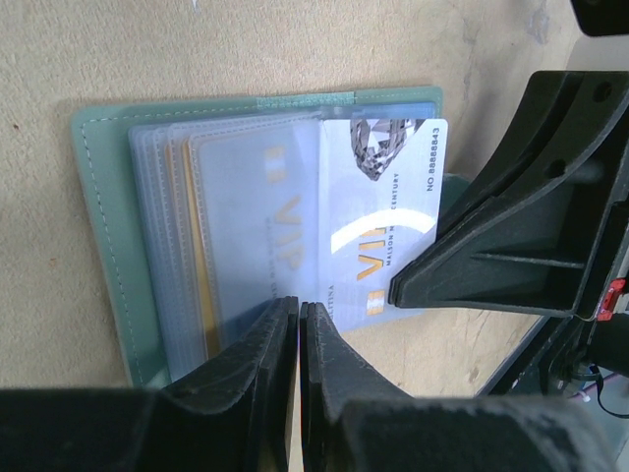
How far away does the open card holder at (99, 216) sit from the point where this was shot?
122 mm
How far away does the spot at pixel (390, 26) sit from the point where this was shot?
178 mm
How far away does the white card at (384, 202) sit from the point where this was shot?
162 mm
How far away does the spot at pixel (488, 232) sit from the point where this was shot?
174 mm
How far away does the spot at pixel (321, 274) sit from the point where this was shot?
163 mm
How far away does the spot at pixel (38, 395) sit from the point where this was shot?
33 mm
